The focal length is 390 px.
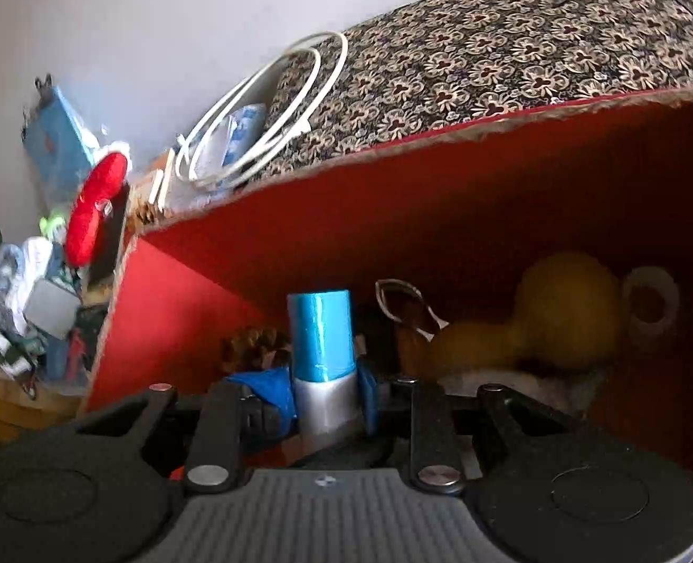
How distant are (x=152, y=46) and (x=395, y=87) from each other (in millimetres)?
405

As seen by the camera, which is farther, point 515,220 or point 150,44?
point 150,44

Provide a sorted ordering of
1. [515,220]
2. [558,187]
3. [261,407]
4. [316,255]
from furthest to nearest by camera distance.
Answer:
1. [316,255]
2. [515,220]
3. [558,187]
4. [261,407]

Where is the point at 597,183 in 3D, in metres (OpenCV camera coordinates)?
(0.094, -0.035, 0.122)

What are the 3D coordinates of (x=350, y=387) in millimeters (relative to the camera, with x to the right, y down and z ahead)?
(1, 31, 115)

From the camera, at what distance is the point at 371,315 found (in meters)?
0.228

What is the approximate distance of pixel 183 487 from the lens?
0.174 feet

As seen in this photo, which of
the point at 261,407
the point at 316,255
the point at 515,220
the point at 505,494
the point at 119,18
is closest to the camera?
the point at 505,494

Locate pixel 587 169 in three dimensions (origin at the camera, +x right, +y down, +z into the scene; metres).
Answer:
(0.087, -0.039, 0.117)

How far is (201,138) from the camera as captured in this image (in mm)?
536

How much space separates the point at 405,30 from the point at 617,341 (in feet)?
1.272

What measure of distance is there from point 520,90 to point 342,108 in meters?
0.177

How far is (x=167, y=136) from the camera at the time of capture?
62.7cm

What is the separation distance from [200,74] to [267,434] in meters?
0.596

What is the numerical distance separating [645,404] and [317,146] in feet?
1.096

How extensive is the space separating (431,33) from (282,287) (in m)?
0.313

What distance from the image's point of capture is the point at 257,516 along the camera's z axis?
4.9 cm

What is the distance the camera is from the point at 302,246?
195 mm

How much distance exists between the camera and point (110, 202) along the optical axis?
51.5 cm

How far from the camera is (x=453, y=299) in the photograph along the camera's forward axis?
0.212 m

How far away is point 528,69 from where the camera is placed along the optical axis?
10.42 inches

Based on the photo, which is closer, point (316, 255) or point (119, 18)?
point (316, 255)
